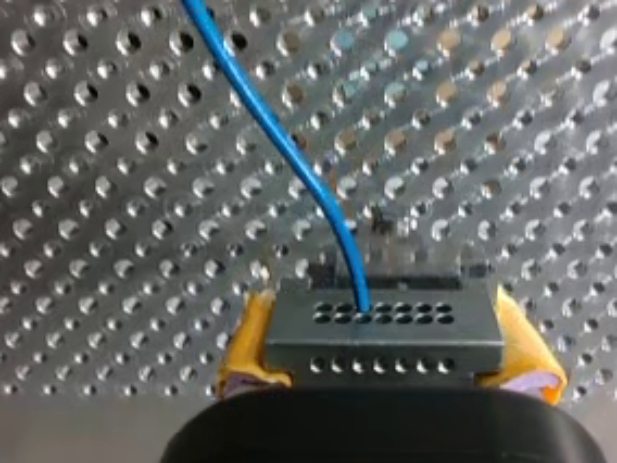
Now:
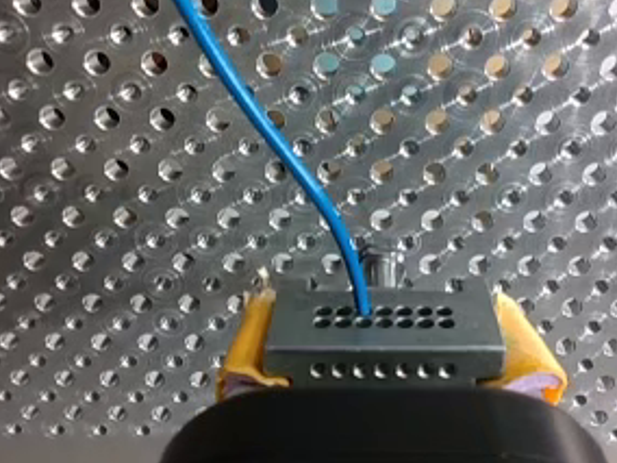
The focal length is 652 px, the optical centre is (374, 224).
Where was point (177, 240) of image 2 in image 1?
[202, 209]
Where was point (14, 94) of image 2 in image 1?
[51, 72]
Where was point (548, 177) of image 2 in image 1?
[553, 145]
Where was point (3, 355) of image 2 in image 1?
[39, 319]
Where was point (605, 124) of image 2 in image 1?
[607, 95]
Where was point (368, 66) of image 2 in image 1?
[382, 42]
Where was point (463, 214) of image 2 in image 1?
[472, 181]
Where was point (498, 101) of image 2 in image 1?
[505, 73]
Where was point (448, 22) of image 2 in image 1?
[457, 0]
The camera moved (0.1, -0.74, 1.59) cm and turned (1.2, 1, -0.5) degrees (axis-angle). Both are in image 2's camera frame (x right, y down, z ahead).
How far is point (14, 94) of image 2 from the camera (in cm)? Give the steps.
Match in image 1: (51, 72)
Lens distortion: small
Corrected for the turn = (51, 72) rotated by (-1.2, -1, 0.5) degrees = (40, 82)
Shift in x = 40 − 14 = 26 px
Pixels from centre = 40 − 374 = -334 px
Depth = (focal length × move right − pixels from centre × move ahead) / shift = (652 × 0.1 − (-334) × 1.59) / 26 = (65.2 − (-531.06)) / 26 = 596.26 / 26 = 22.9 cm
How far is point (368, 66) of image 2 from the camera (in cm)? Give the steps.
Match in image 1: (382, 42)
Lens distortion: small
Corrected for the turn = (382, 42) rotated by (-1.2, -1, 0.5) degrees = (372, 57)
Shift in y = 57 − 66 = -9 px, too small to triangulate
Depth by eye ≈ 23.1 cm
